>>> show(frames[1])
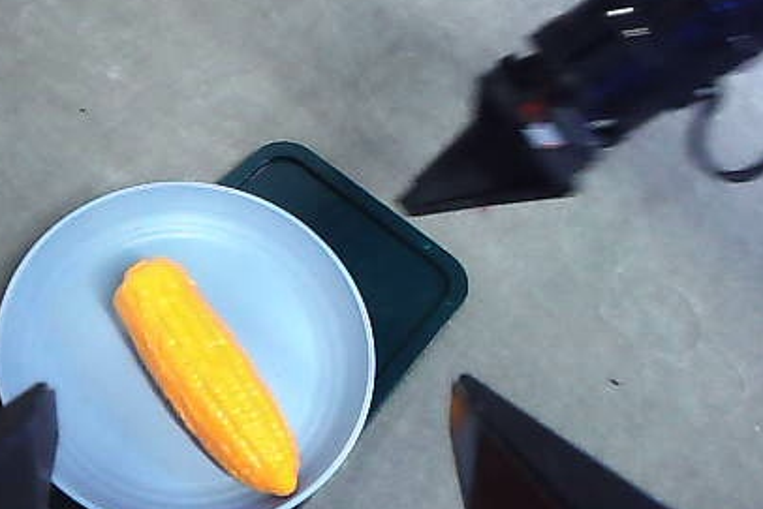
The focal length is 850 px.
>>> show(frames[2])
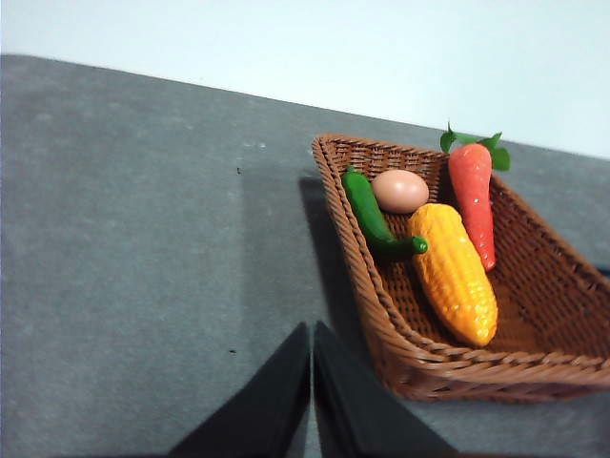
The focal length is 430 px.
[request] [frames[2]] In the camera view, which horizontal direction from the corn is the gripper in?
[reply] Left.
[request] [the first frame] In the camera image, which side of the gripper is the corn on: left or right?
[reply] Left.
